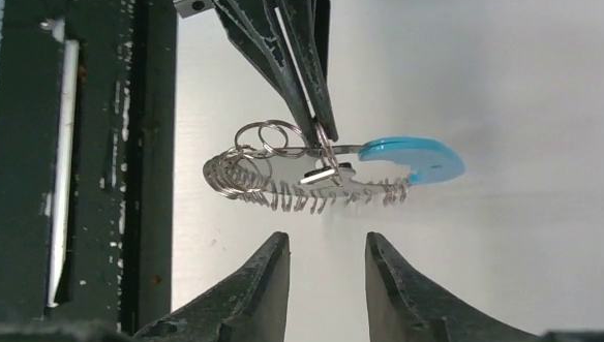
So how far away from us is the spot at pixel [54, 253] in this picture? Reply in plain English.
Answer: The depth of the spot at pixel [54, 253] is 37.7 cm.
Depth reading at the spot at pixel [80, 73]? Reply in plain English.
Answer: The spot at pixel [80, 73] appears at a camera distance of 41.1 cm.
I want to know how far the spot at pixel [136, 39] is from the camera. Reply in plain English.
Answer: The camera is separated from the spot at pixel [136, 39] by 41.9 cm.
depth of the spot at pixel [246, 227]
Reply in plain English.
Answer: Along the camera's viewing axis, the spot at pixel [246, 227] is 37.3 cm out.
Less than 59 cm between the lens and the spot at pixel [585, 146]?
Answer: Yes.
distance the spot at pixel [378, 112] and the spot at pixel [585, 146]
Reply in plain English.
Answer: The straight-line distance between the spot at pixel [378, 112] and the spot at pixel [585, 146] is 18.1 cm.
